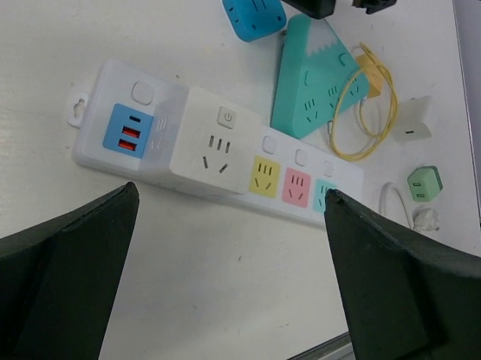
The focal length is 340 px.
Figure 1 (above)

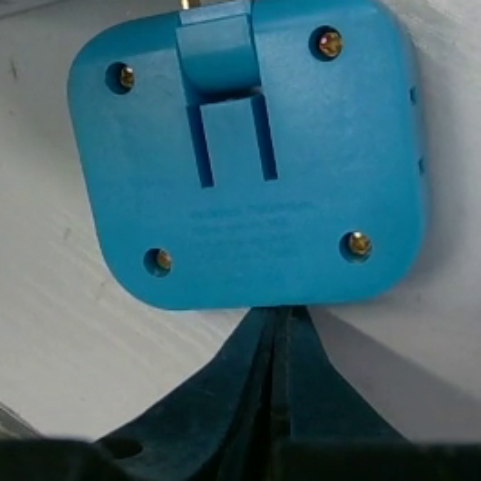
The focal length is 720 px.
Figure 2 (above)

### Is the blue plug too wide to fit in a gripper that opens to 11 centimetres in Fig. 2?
no

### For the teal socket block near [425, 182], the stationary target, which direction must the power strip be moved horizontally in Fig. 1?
right

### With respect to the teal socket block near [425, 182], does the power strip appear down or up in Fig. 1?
up

